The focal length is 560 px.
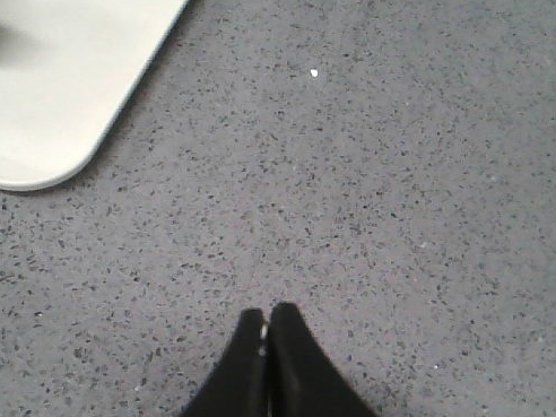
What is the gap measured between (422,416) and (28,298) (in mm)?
177

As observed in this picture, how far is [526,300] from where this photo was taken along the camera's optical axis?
28.7cm

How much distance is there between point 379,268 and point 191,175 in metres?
0.10

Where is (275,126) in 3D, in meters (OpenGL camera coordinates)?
(-0.002, 0.046, -0.309)

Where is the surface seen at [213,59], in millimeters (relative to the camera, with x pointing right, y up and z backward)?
(-38, 87, -323)

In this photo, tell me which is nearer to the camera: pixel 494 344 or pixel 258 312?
pixel 258 312

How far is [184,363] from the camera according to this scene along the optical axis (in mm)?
237

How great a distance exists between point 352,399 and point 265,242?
0.19 m

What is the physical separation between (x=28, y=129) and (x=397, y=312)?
0.20 m

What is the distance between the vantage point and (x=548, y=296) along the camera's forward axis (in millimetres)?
291

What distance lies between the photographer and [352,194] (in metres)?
0.30

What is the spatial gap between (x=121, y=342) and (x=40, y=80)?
14.7 centimetres

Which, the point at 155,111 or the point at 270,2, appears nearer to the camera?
the point at 155,111

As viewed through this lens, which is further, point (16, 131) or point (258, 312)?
point (16, 131)

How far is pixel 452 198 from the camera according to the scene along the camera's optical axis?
30.9 cm

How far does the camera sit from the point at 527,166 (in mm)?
332

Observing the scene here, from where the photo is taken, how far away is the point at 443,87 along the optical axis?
1.150 feet

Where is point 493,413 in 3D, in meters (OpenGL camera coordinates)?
(0.096, -0.091, -0.255)

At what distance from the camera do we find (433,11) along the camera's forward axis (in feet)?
1.26

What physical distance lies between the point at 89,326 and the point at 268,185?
0.11m

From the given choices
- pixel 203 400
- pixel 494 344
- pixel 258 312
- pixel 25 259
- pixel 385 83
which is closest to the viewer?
pixel 203 400

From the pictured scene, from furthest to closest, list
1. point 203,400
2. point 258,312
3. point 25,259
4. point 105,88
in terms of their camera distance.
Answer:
point 105,88, point 25,259, point 258,312, point 203,400

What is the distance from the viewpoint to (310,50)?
1.125 feet
